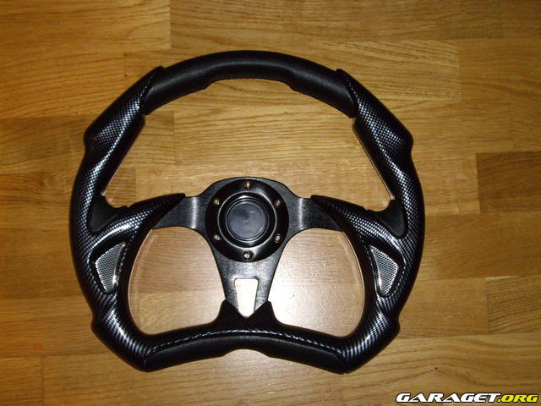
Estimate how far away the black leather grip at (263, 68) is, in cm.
87.5
